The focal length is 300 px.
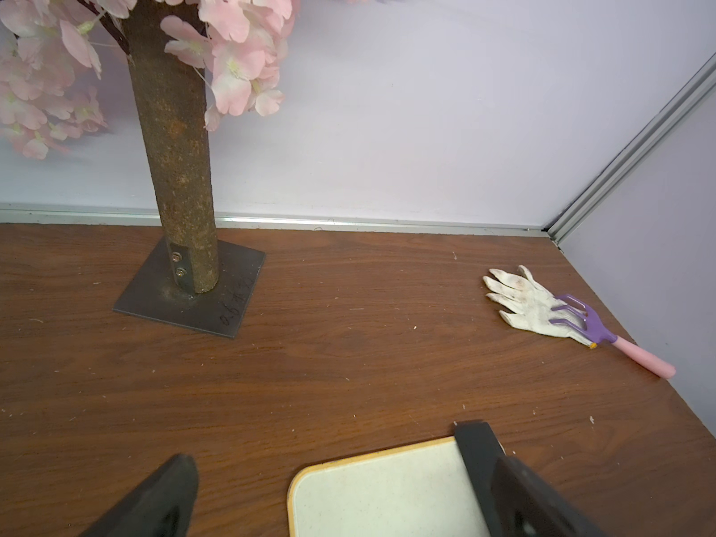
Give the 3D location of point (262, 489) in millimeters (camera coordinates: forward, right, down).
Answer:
(265, -89, 192)

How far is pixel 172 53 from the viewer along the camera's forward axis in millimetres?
179

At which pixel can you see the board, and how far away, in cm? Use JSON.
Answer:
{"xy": [387, 492], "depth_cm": 29.0}

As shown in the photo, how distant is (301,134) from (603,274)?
2.134 ft

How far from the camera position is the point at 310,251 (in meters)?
0.473

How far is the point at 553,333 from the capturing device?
1.620ft

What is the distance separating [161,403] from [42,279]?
212mm

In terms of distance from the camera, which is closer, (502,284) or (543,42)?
(543,42)

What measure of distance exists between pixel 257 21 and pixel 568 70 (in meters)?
0.491

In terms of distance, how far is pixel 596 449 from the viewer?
39.0 centimetres

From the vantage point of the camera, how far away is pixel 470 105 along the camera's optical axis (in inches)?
18.35

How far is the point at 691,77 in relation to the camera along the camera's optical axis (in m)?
0.539

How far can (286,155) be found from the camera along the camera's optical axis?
1.444 feet

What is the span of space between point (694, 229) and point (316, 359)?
655 mm

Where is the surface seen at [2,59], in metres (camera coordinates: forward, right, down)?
(0.254, -0.305, -0.167)

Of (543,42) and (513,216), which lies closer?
(543,42)

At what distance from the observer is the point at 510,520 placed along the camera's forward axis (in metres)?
0.080

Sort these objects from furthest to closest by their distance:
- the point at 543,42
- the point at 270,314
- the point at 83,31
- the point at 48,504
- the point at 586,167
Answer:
1. the point at 586,167
2. the point at 543,42
3. the point at 270,314
4. the point at 48,504
5. the point at 83,31
